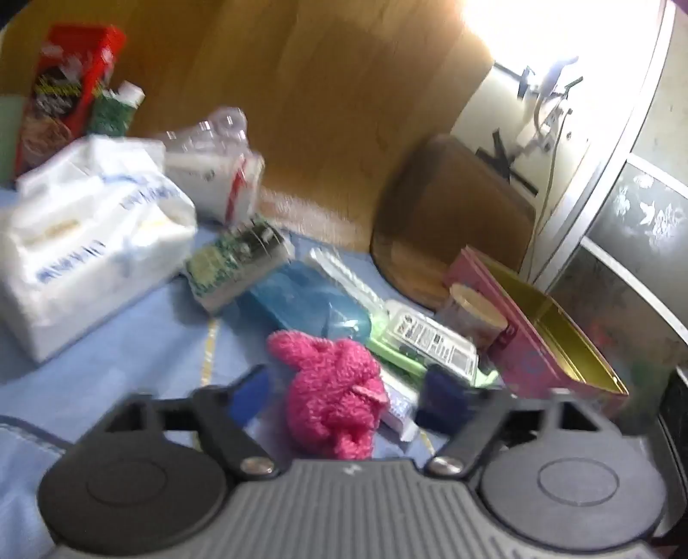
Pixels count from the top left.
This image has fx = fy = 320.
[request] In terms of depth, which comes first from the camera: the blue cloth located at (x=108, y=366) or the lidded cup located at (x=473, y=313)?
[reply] That would be the blue cloth.
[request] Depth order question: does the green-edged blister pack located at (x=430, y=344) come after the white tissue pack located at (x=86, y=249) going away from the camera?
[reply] yep
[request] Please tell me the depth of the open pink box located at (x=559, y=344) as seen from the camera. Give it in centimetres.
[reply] The open pink box located at (x=559, y=344) sits about 53.5 cm away.
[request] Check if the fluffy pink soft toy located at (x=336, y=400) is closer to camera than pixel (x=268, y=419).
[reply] yep
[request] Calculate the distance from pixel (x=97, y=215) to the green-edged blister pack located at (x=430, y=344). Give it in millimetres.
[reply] Roughly 265 mm in a straight line.
